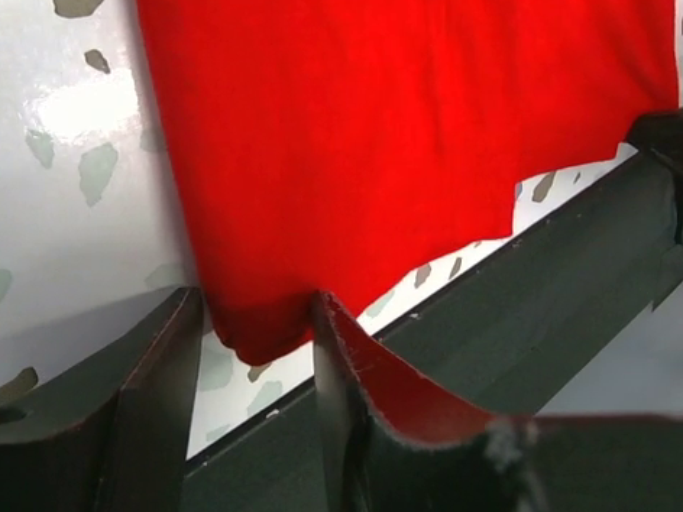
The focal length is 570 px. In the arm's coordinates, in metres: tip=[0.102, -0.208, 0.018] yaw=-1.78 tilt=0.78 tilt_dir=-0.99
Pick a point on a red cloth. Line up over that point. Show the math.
Red cloth: at (345, 19)
Going straight down, the gripper lands at: (246, 293)
Offset right in the picture ≈ 0.034 m
Offset up in the picture ≈ 0.070 m
Picture right, in the arm's axes = (cos(yaw), sin(yaw)) = (cos(-1.78), sin(-1.78)) = (-0.208, -0.978)
Picture up, in the arm's axes = (-sin(yaw), cos(yaw)) = (0.978, -0.208)
Move = offset right * picture right + offset up * picture up = 0.034 * (-0.208, -0.978) + 0.070 * (0.978, -0.208) = (0.061, -0.048) m
Goal = tip + move = (0.102, -0.208) + (0.061, -0.048) = (0.163, -0.256) m
Length of the move = sqrt(0.061^2 + (-0.048)^2) = 0.078 m
Lined up to begin with (within 0.02 m)? 0.078 >= 0.02, so no
